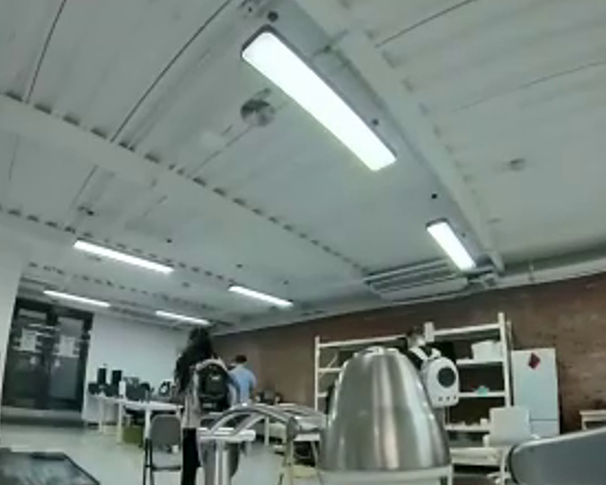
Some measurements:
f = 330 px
[request] Would pixel (563,199) be more than 4 m from the camera in this shot? Answer yes or no.
[reply] no
[request] Can you tell me whether pixel (190,274) or pixel (377,106) is closer to the camera? Reply in plain English.
[reply] It looks like pixel (377,106) is nearer.
[request] Estimate the camera's range to pixel (166,228). Use meters. Reply in plain English.
[reply] Depth: 3.68 m.
[request] Measure pixel (78,106) to pixel (521,270), straight line. Use meters. Reply in plain English.
[reply] Approximately 4.97 m.
[request] At what distance from the camera does pixel (78,106) appear? Use meters. Reply in plain English.
[reply] Roughly 2.10 m from the viewpoint.
[request] Depth of pixel (316,373) from the viewer? Use meters. Reply in plain English.
[reply] Looks like 4.69 m.
[request] Tell me the distance from the viewpoint to pixel (521,270). Use meters. Reply in plain English.
[reply] The depth is 3.94 m.
